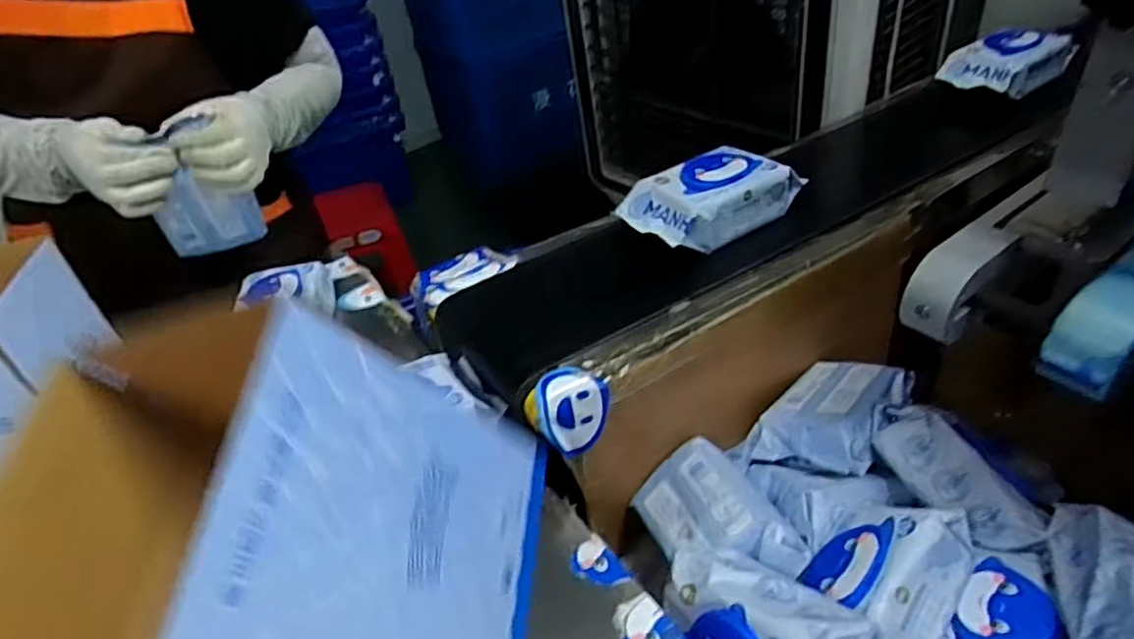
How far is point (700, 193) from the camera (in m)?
0.821
